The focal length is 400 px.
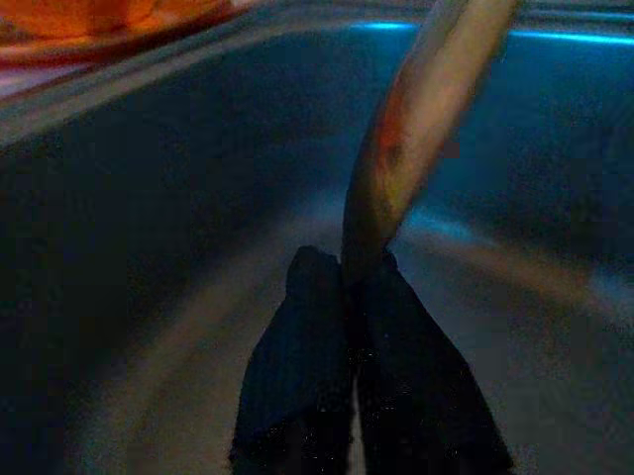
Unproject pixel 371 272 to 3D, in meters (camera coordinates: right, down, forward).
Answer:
(0.011, 0.008, 0.079)

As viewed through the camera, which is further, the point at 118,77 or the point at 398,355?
the point at 118,77

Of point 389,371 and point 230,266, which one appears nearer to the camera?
point 389,371

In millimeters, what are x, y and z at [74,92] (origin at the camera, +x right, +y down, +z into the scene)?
(-131, -78, 216)

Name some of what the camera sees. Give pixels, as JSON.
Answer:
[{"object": "tan wooden spoon", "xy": [427, 109]}]

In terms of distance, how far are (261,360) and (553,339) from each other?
0.271m

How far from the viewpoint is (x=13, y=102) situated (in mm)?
209

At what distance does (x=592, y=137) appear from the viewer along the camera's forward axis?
0.761 feet

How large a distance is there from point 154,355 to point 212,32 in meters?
0.228

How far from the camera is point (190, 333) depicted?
0.282 meters

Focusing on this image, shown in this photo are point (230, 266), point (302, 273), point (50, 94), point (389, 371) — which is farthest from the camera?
point (230, 266)

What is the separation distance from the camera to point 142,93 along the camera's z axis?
0.754ft

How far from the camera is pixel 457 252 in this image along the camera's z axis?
31.3 centimetres

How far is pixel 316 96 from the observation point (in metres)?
0.294

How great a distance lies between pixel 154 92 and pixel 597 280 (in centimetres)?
31.6

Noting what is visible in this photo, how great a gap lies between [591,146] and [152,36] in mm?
289

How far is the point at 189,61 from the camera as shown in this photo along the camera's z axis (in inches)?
9.79

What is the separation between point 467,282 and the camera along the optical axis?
0.991 ft
